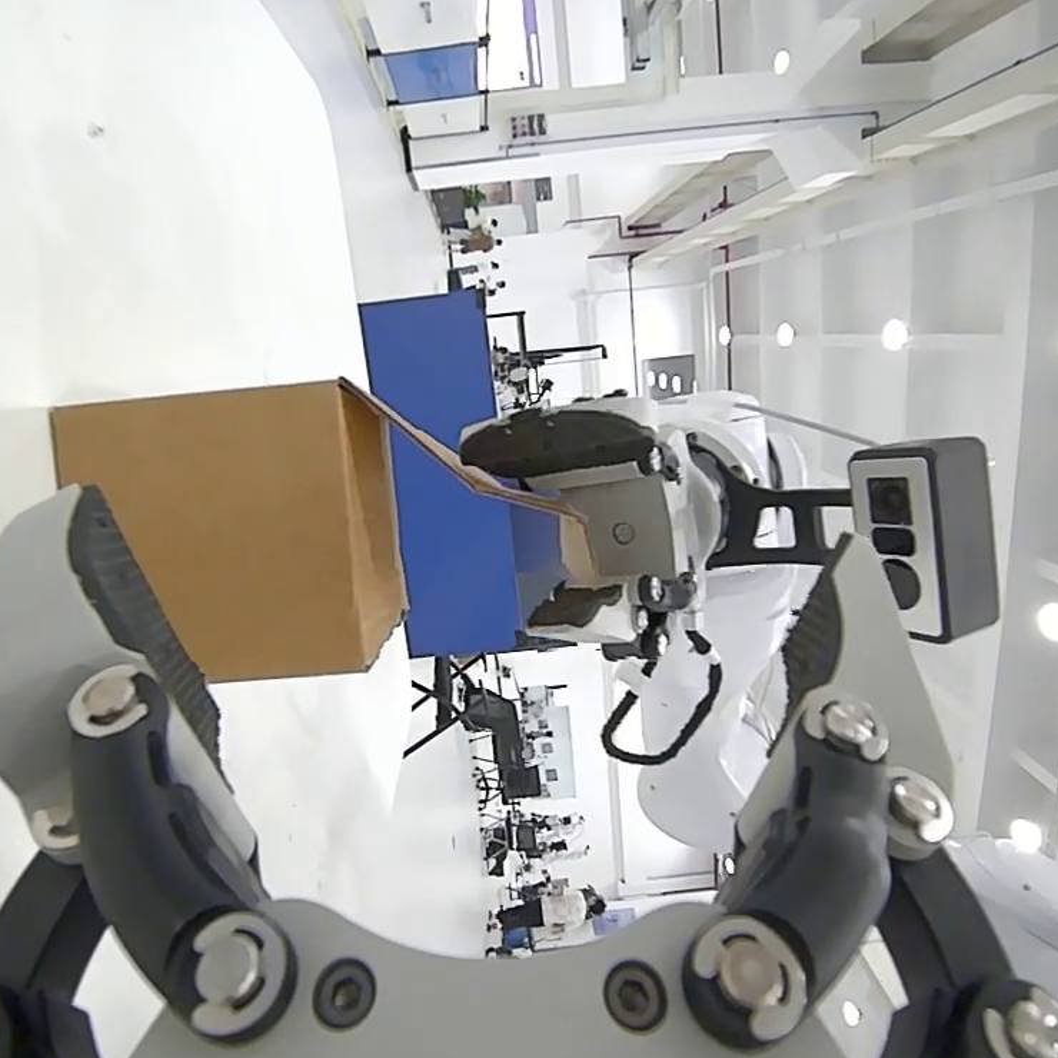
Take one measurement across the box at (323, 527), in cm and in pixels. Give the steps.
Real size ≈ 7.8 cm
Endpoints: (310, 384), (337, 672)
Apparent size = √((337 − 310)² + (672 − 384)²) = 289 px
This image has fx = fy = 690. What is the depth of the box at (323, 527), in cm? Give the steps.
Distance = focal length × real size / apparent size = 690 × 7.8 / 289 = 18.6 cm
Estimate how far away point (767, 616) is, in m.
0.363
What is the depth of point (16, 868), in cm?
15.3
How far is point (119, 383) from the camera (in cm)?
22.2
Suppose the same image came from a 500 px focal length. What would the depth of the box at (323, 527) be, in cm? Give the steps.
Distance = focal length × real size / apparent size = 500 × 7.8 / 289 = 13.5 cm
